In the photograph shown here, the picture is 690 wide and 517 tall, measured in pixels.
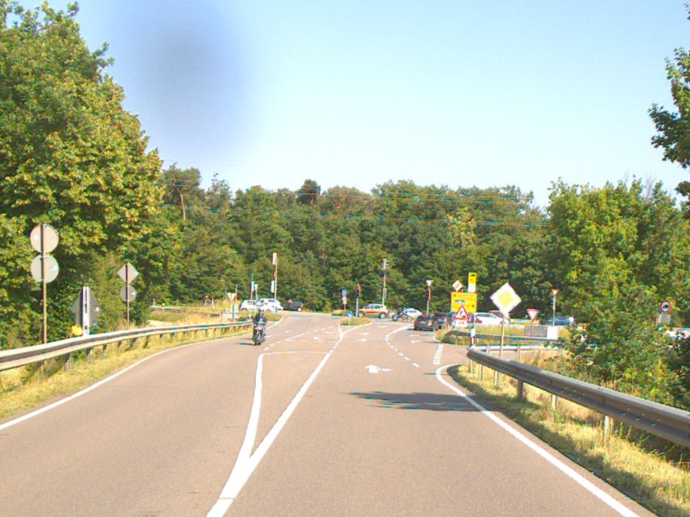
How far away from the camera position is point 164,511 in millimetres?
9374

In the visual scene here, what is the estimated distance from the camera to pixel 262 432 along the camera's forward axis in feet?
51.7

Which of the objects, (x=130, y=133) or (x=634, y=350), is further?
(x=130, y=133)

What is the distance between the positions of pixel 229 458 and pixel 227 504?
3155 millimetres

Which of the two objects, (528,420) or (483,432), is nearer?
(483,432)

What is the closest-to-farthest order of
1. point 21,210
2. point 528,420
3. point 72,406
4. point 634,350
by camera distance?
1. point 528,420
2. point 72,406
3. point 634,350
4. point 21,210

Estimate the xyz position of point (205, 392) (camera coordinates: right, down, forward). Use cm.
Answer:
(-269, 247, 2317)

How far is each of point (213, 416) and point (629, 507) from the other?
9.37 m

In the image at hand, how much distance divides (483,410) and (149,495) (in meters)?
10.5

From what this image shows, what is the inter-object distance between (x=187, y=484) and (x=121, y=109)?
109 ft

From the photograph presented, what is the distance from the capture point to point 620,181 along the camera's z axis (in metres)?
68.9

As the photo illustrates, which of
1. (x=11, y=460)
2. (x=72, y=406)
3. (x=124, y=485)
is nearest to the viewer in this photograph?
(x=124, y=485)

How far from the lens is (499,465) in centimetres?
1253

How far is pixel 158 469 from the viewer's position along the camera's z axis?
11.9m

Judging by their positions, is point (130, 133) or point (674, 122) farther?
point (130, 133)

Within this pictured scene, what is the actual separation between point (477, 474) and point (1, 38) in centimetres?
1327

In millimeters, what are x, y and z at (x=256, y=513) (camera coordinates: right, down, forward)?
(-698, 1912, 9365)

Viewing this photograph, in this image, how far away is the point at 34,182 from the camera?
38.0 meters

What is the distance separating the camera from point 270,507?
31.5 ft

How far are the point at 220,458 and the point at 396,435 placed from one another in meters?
3.42

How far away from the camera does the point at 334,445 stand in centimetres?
1437

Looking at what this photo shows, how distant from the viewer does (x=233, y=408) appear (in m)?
19.7

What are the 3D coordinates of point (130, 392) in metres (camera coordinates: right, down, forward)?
(-4.08, 2.44, 22.91)
